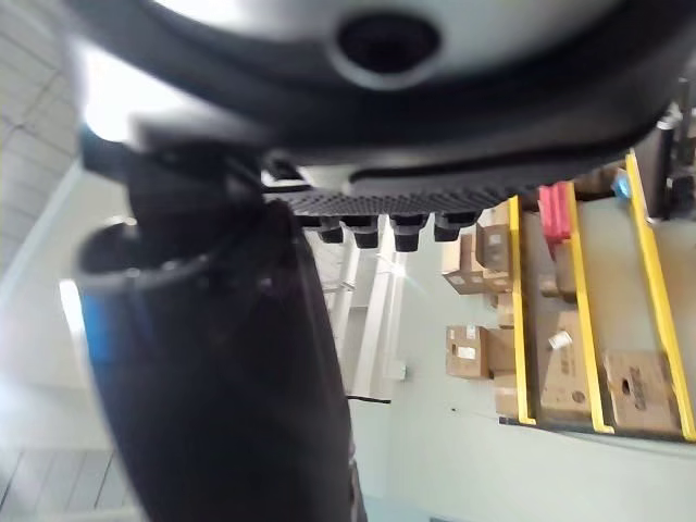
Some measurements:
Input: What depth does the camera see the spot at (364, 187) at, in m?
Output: 0.066 m
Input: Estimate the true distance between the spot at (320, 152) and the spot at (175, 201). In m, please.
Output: 0.027 m
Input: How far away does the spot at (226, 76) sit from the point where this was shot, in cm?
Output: 5.1 cm
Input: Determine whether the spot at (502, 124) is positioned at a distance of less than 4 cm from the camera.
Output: nope
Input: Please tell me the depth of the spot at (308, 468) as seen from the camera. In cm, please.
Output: 6.8 cm
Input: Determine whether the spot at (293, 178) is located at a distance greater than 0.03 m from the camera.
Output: yep
